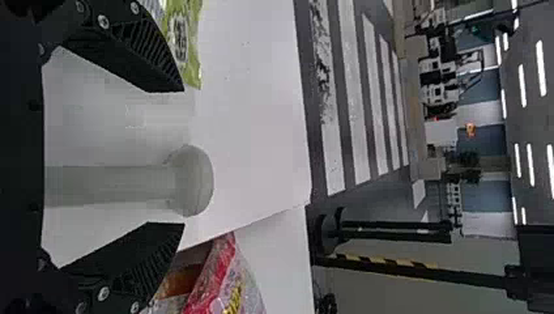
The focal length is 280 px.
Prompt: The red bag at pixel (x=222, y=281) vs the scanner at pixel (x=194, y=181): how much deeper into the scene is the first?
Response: 3.3 inches

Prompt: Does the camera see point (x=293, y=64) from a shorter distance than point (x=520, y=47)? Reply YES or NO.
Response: YES

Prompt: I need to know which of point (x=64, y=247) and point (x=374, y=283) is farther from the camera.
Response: Point (x=374, y=283)

